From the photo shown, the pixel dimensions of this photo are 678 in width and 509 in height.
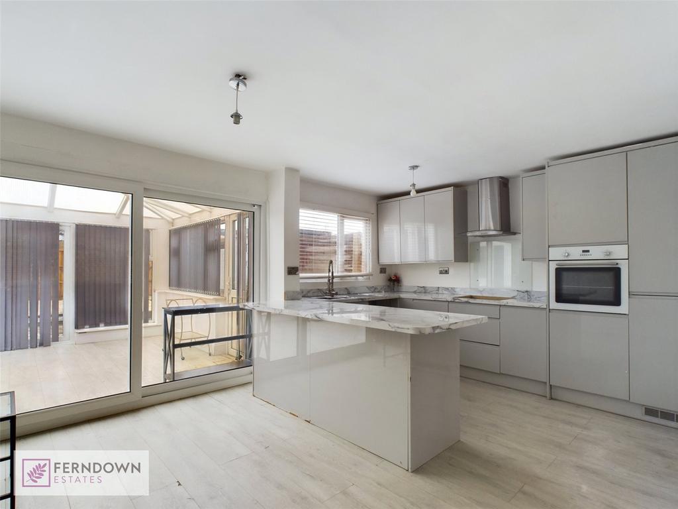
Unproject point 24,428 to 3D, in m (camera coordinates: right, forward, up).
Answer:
(-2.43, 2.73, -1.34)

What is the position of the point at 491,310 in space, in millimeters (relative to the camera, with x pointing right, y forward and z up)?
(1783, 4117, -654)

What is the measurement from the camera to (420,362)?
2334 millimetres

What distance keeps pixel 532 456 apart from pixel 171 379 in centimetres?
326

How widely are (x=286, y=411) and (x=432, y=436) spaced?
4.53 ft

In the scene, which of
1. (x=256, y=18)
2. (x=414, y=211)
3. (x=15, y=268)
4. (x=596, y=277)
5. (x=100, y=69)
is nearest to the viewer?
(x=256, y=18)

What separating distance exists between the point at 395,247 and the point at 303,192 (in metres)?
1.68

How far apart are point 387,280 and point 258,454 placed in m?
3.77

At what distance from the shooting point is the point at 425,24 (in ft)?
5.55

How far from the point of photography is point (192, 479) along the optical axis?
2178 mm

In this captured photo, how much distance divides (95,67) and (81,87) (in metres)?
0.35

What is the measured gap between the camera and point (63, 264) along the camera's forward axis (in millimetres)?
3074

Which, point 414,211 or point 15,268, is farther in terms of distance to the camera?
point 414,211

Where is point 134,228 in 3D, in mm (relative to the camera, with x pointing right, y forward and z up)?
(-1937, 3330, 247)

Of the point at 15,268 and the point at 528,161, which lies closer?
the point at 15,268

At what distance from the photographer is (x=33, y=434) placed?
9.06 feet

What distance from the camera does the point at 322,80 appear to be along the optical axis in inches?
87.2

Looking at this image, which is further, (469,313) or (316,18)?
(469,313)

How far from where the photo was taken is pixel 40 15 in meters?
1.65

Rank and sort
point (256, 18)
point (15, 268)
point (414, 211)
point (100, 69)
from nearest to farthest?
point (256, 18)
point (100, 69)
point (15, 268)
point (414, 211)

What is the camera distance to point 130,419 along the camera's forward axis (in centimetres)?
304

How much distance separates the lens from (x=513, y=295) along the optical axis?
4488 millimetres

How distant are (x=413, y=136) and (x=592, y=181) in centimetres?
183
